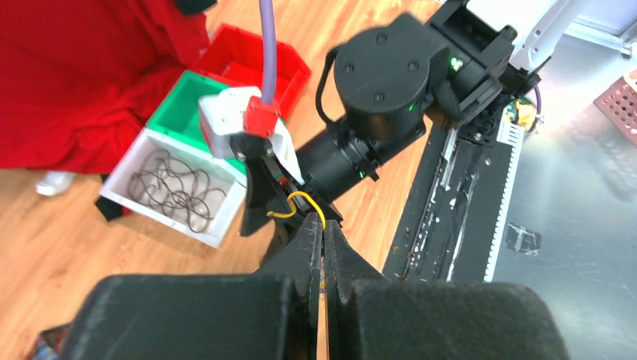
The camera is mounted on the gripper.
- object width the white bin seen at <226, 176>: 4.7 in
- camera range to the green plastic bin seen at <173, 120>: 21.6 in
- the white bin seen at <226, 176> depth estimate: 20.9 in
- straight-line distance the green plastic bin seen at <173, 120> to the white bin seen at <226, 176>: 5.3 in
